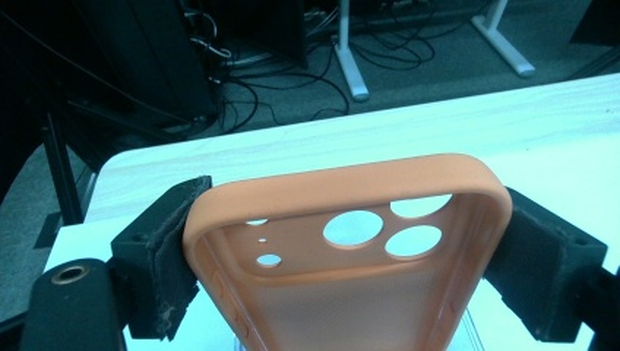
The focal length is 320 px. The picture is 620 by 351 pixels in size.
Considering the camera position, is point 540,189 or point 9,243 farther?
point 9,243

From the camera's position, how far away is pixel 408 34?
1.617 m

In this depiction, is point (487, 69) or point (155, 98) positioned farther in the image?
point (487, 69)

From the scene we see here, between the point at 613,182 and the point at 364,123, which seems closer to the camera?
the point at 613,182

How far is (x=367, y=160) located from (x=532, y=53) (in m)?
1.599

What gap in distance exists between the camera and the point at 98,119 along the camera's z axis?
105.6 centimetres

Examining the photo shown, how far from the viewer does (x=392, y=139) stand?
0.328m

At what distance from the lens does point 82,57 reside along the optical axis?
1034mm

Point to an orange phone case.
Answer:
(351,247)

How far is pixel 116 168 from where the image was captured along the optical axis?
330mm

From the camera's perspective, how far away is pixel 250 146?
1.098ft

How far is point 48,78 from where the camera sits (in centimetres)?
92.8

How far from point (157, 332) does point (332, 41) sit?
172.4 centimetres

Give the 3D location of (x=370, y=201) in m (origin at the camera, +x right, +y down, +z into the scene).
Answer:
(0.013, 0.005, 0.066)

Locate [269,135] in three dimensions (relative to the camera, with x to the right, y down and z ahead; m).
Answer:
(-0.044, -0.044, 0.343)

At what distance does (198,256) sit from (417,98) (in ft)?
4.576

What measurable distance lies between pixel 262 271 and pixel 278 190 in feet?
0.096

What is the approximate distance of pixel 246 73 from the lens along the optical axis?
1.518m
